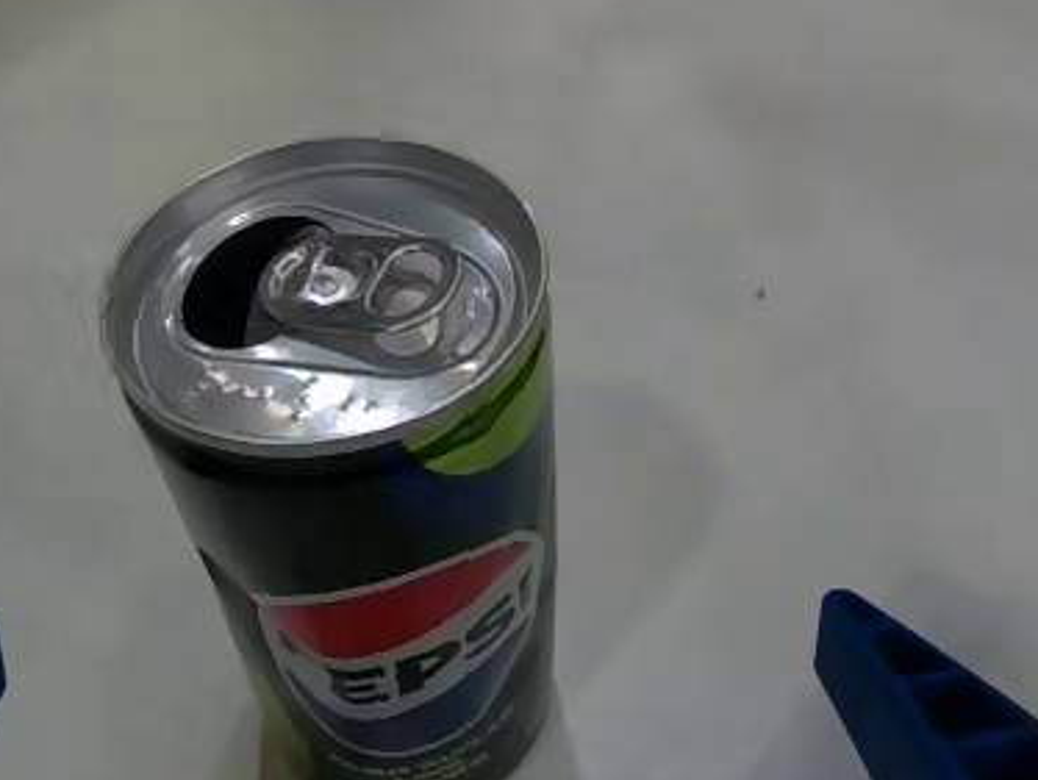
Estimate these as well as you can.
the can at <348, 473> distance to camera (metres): 0.113
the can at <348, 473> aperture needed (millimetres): 47
